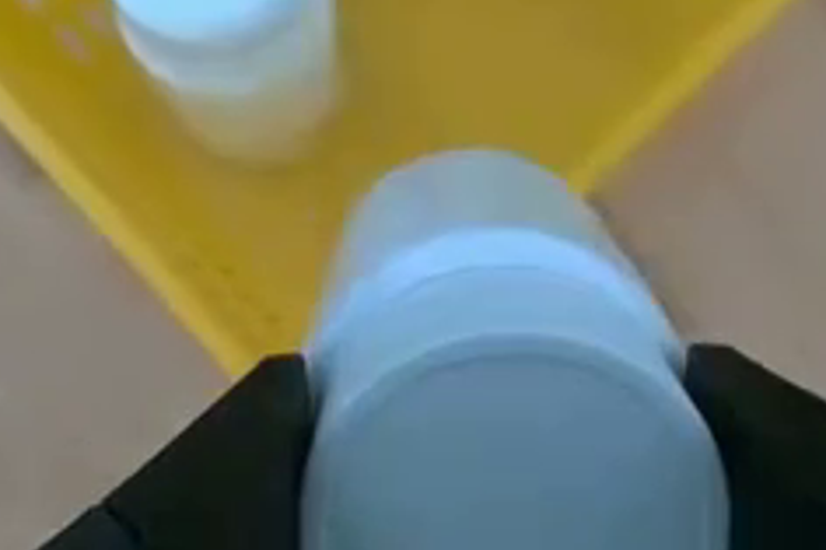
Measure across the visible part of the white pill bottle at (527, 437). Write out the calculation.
True size ≈ 3.2 cm
Edges: (313, 437), (712, 437)
Size in the image = 712 − 313 = 399 px
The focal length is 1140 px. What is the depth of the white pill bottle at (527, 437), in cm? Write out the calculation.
Depth = focal length × true size ÷ size in the image = 1140 × 3.2 ÷ 399 = 9.1 cm
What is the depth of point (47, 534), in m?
0.246
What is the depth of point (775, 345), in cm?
24.8
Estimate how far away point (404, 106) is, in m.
0.263
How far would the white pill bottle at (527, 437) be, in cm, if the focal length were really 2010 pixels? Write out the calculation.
Depth = focal length × true size ÷ size in the image = 2010 × 3.2 ÷ 399 = 16.1 cm
